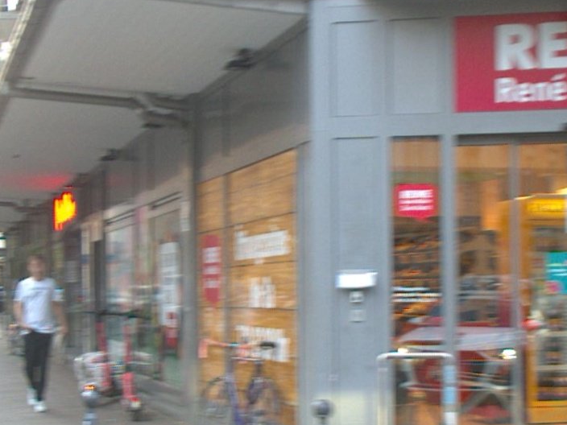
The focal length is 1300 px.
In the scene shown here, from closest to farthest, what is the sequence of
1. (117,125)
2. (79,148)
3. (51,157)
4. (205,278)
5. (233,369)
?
1. (233,369)
2. (205,278)
3. (117,125)
4. (79,148)
5. (51,157)

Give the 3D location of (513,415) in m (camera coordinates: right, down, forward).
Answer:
(1.75, 1.48, 9.93)

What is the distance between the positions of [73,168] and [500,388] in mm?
13744

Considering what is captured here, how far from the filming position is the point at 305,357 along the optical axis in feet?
33.0

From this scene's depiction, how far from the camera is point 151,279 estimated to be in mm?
16459

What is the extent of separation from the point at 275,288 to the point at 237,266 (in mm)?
1449

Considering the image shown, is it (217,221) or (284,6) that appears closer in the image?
(284,6)

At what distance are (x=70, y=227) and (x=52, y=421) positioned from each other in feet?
36.5

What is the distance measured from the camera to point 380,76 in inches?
383

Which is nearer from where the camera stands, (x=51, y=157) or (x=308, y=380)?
(x=308, y=380)

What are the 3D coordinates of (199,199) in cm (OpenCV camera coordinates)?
(-89, -13, 1369)

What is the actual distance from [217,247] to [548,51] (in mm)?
4489

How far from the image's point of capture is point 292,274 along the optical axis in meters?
10.5

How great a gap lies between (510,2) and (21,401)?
33.7 feet

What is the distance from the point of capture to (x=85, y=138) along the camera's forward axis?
18154 mm

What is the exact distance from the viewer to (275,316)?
10.9 m

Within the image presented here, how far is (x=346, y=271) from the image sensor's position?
9.68 metres

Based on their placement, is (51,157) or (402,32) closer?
(402,32)

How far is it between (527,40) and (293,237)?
2.34 meters

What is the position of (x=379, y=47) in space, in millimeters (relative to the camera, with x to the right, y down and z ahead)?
(708, -1160, 9758)

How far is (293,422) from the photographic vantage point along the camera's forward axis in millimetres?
10363

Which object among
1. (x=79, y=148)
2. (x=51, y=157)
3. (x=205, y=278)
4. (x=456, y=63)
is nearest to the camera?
(x=456, y=63)

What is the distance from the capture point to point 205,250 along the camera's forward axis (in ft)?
44.7
